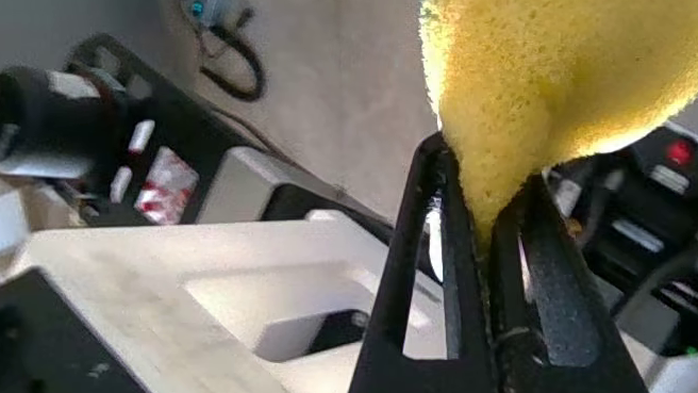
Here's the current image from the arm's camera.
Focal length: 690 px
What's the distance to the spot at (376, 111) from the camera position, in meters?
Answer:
Approximately 1.57m
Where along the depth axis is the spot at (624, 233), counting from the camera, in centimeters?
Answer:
Approximately 96cm
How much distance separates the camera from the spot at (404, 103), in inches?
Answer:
Approximately 59in
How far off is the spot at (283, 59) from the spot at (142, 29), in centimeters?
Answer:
Approximately 47cm
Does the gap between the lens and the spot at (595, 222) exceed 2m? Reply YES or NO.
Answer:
NO
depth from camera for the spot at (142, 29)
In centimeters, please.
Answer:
Approximately 193cm
